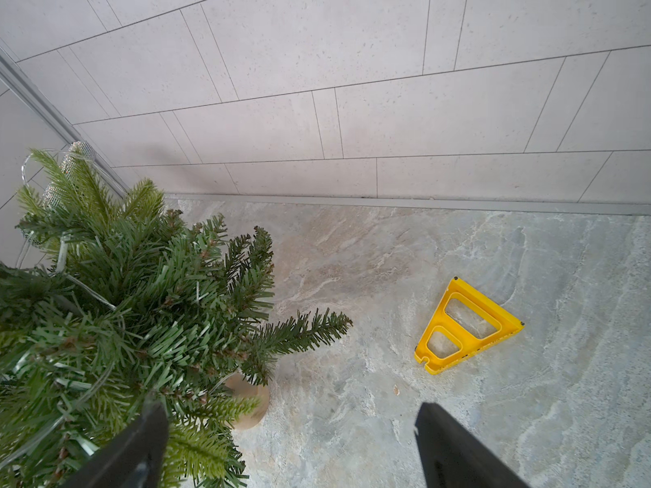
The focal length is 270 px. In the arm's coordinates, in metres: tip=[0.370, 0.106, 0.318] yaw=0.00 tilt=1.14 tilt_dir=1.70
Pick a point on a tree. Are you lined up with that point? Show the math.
Tree: pixel (47, 353)
Going straight down, the gripper lands at: (362, 467)
Offset right in the image ≈ -0.128 m
Offset up in the image ≈ 0.029 m
Image right, in the arm's axes = (cos(yaw), sin(yaw)) = (cos(0.00), sin(0.00)) = (1.000, 0.000)
Image up, in the arm's axes = (-sin(yaw), cos(yaw)) = (0.000, 1.000)
Move = offset right × image right + offset up × image up = -0.128 × (1.000, 0.000) + 0.029 × (0.000, 1.000) = (-0.128, 0.029) m
Goal = tip + move = (0.370, 0.106) + (-0.128, 0.029) = (0.242, 0.135) m
Distance to move = √((-0.128)² + 0.029²) = 0.131 m
Lined up (within 0.02 m)? 0.131 ≥ 0.02, so no
